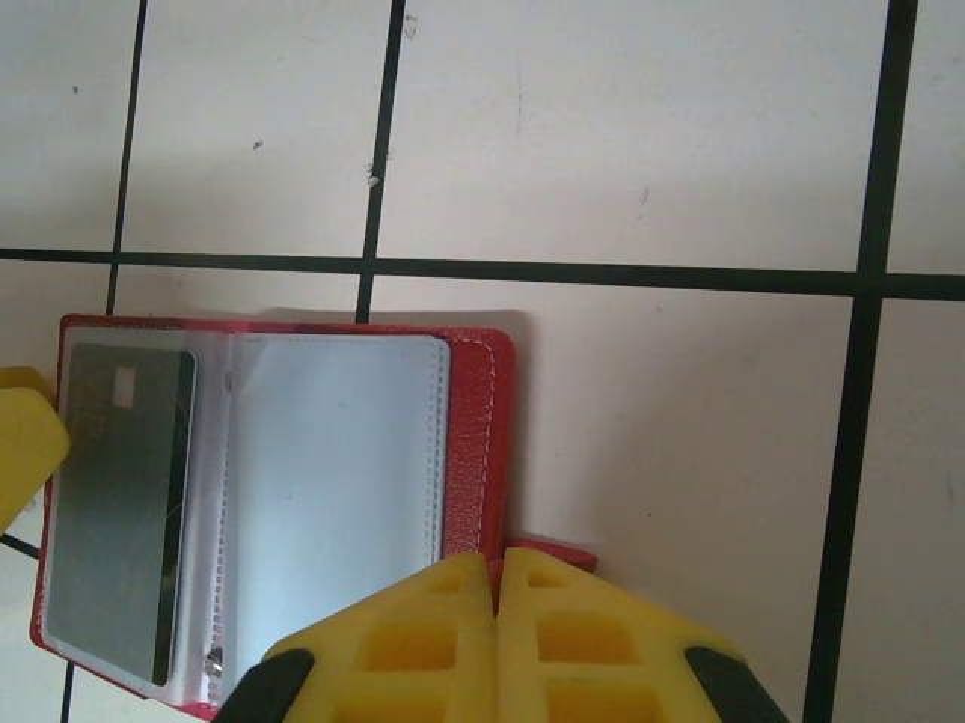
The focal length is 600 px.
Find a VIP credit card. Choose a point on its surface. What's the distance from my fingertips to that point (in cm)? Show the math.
Where the fingertips would meet: pixel (495, 587), depth ~ 9.3 cm
VIP credit card: pixel (128, 398), depth ~ 15.7 cm
Ahead = object depth - fingertip depth = 15.7 - 9.3 = 6.4 cm
Right of the fingertips ~ -9.6 cm
Down from the fingertips ~ -2.6 cm
Straight-line distance = sqrt(ahead**2 + right**2 + down**2) = sqrt(6.4**2 + (-9.6)**2 + (-2.6)**2) = 11.8 cm
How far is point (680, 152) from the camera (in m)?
0.108
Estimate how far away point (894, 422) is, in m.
0.091
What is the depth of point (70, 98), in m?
0.200
